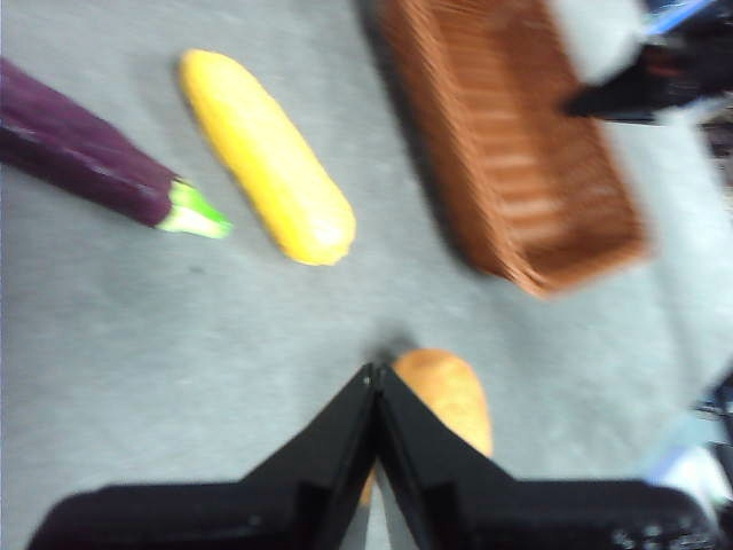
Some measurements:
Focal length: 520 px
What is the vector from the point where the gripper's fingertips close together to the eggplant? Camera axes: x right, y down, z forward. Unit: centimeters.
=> (-13.7, -8.5, 9.1)
